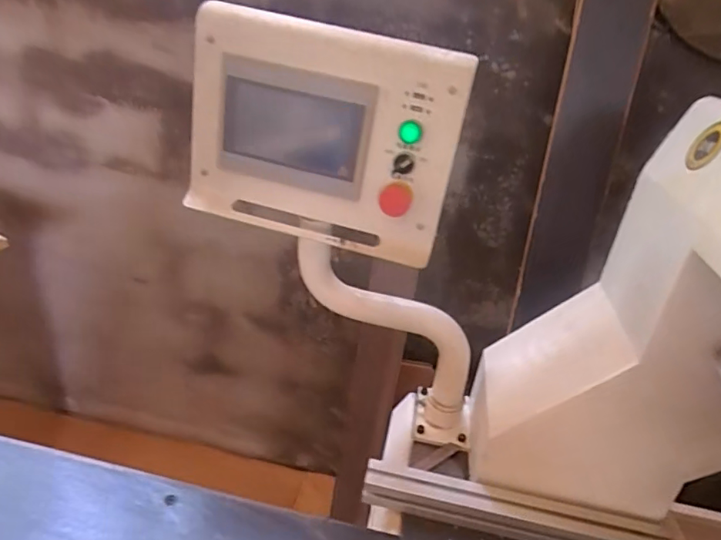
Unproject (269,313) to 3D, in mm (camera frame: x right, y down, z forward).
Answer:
(-251, 120, 1442)

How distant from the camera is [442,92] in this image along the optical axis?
611 millimetres

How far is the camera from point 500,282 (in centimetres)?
130.9

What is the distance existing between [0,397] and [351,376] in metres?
1.246

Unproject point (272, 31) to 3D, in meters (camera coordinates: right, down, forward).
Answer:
(-0.108, -0.292, 0.628)

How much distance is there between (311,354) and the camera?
1.502m

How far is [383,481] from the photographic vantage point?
2.289 ft

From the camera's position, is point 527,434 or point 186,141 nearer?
point 527,434

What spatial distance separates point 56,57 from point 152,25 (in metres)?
0.278

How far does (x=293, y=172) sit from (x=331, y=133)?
0.074 meters

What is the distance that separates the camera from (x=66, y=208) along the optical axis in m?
1.399

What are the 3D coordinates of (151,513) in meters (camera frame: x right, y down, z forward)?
(-0.255, 0.297, 0.652)

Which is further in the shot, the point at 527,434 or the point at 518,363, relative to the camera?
the point at 518,363

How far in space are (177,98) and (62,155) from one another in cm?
38.8

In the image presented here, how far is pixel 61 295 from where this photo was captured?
62.87 inches

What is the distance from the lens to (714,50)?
0.969m

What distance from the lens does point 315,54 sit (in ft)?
2.018

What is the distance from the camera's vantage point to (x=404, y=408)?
0.884 meters

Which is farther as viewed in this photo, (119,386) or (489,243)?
(119,386)

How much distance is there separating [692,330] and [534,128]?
0.667m

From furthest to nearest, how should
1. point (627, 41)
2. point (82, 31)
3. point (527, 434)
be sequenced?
1. point (82, 31)
2. point (627, 41)
3. point (527, 434)

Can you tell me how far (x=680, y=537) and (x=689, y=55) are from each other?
872 mm

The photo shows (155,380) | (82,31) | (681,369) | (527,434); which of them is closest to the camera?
(681,369)
